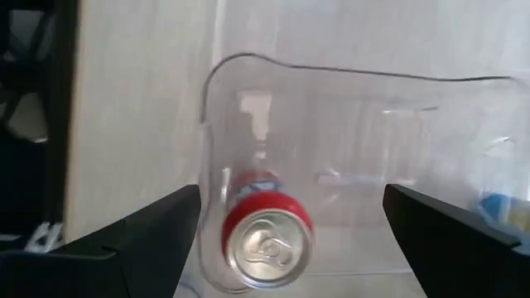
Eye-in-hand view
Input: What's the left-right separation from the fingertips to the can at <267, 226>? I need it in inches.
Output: Close to 0.5 inches to the left.
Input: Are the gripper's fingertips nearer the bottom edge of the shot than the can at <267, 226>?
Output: No.
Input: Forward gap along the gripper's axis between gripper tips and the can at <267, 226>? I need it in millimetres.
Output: I'd say 63 millimetres.
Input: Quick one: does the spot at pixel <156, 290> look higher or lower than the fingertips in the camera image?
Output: The spot at pixel <156, 290> is lower in the camera image.
